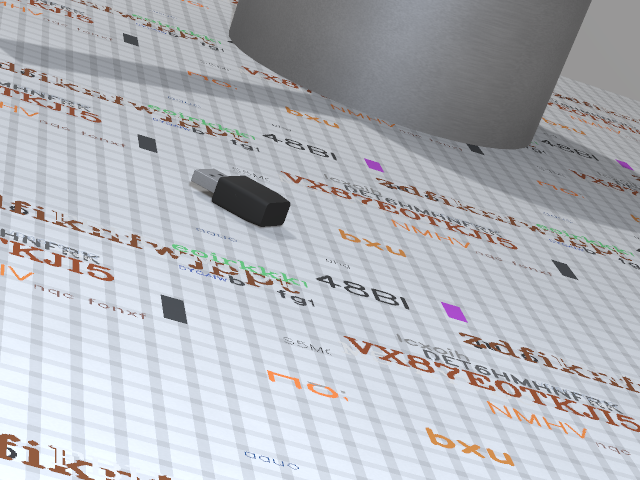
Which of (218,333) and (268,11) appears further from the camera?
(268,11)

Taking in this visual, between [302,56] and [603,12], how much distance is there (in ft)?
10.901

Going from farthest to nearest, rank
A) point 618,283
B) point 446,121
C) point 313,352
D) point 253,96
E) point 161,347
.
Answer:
point 446,121 > point 253,96 > point 618,283 > point 313,352 > point 161,347

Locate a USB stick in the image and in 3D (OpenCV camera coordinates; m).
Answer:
(244, 197), at (-0.026, -0.015, 0.647)

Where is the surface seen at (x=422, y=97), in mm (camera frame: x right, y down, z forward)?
(48, -67, 885)

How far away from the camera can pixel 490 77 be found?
35.12 inches

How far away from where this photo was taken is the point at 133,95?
30.04 inches

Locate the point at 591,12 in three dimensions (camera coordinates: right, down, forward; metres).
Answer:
(0.597, -0.500, 4.142)

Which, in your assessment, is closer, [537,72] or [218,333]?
[218,333]

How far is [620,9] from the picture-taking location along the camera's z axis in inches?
161.89

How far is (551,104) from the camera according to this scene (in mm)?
1092

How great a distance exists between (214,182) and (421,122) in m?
0.251

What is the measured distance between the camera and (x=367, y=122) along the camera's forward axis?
870mm

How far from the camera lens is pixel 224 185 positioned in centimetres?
65.1

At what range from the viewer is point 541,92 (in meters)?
0.925

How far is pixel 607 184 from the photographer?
3.045ft

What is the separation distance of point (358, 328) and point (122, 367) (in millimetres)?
115

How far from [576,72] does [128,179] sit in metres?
3.597
